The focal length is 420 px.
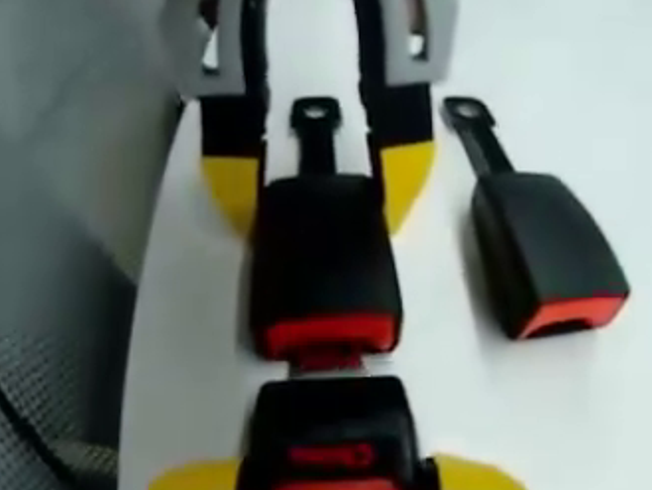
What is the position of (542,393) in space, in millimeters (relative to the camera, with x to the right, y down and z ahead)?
(83, 55, 138)

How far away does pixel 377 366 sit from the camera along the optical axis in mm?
147

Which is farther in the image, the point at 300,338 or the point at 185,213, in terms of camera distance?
the point at 185,213

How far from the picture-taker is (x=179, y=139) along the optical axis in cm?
22.6

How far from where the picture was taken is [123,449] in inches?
5.01

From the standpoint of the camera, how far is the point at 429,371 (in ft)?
0.48

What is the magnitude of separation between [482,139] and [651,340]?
0.435 ft

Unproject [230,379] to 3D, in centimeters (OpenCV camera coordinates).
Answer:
(-3.5, 4.9, 14.5)

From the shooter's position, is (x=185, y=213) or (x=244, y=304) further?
(x=185, y=213)

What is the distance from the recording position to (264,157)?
0.16 metres

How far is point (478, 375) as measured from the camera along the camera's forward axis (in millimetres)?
143

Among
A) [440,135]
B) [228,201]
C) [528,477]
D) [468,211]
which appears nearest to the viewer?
[528,477]

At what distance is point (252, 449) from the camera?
112mm

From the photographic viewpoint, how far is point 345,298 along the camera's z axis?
0.436 ft

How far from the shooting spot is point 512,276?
14.3 cm

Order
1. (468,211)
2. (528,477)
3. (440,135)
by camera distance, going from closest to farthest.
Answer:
1. (528,477)
2. (468,211)
3. (440,135)

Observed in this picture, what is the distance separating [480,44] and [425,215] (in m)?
0.20

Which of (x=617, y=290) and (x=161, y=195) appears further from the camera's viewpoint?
(x=161, y=195)

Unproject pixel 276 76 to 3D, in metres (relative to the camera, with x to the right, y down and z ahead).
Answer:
(-0.032, -0.113, 0.263)

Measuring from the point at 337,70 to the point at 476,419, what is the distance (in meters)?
0.23

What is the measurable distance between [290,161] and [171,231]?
0.07 m

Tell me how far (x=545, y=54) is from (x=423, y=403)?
31.1 centimetres

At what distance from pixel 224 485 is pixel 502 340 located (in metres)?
0.12
